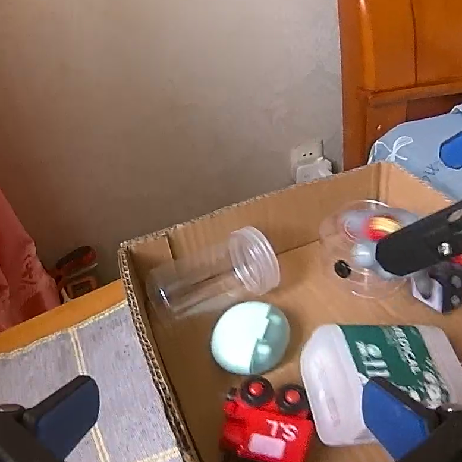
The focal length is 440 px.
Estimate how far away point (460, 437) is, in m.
0.080
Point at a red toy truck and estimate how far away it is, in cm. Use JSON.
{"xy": [266, 431], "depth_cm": 22.8}
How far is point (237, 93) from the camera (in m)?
0.867
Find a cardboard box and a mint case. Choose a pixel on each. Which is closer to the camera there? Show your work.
Cardboard box: at (301, 282), depth ≈ 36.1 cm
Mint case: at (251, 339), depth ≈ 29.1 cm
Depths: 29.1 < 36.1
Answer: mint case
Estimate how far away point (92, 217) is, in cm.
91.6
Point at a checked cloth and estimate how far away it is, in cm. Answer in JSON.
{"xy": [46, 371], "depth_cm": 33.2}
